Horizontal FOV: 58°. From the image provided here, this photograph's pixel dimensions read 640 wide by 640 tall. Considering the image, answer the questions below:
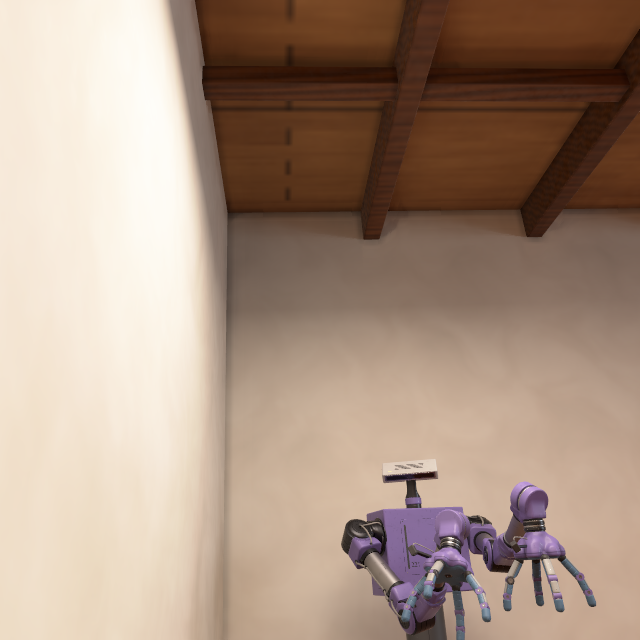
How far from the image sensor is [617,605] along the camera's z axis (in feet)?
8.778

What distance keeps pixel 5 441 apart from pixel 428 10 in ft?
6.552

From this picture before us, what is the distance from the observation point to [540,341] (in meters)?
3.196

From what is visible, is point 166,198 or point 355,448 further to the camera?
point 355,448

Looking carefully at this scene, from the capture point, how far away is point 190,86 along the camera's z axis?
196.0 centimetres

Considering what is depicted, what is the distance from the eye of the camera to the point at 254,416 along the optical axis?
292.9 cm

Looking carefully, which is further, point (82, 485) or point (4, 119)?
point (82, 485)

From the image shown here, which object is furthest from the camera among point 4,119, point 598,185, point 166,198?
point 598,185

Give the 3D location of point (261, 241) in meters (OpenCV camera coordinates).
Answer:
(-0.342, -0.459, 3.345)

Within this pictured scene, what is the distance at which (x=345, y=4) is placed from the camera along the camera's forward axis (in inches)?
86.06

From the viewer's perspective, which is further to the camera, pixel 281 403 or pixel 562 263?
pixel 562 263

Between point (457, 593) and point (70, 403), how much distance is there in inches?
49.67

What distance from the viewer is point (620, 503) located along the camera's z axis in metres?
2.865

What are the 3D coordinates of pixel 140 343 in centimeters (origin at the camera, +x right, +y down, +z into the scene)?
(-35.9, 4.7, 114.4)

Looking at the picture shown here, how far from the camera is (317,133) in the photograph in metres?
2.827

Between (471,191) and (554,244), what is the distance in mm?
620

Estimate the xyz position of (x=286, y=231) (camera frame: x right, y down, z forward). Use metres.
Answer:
(-0.198, -0.524, 3.382)

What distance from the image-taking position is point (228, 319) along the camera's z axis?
10.286ft

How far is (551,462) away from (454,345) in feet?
2.530

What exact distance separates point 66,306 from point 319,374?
2.340 meters

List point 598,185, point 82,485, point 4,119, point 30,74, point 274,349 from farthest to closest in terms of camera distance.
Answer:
point 598,185
point 274,349
point 82,485
point 30,74
point 4,119

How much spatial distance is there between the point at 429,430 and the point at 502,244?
49.26 inches

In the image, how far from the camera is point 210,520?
7.230 ft
